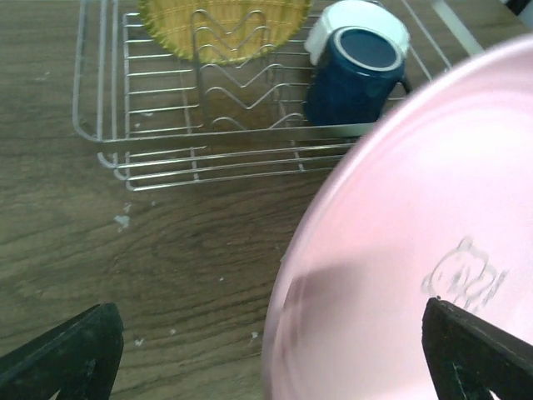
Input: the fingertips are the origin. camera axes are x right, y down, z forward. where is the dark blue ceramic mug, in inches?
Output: (3.3, -6.3, 8.2)
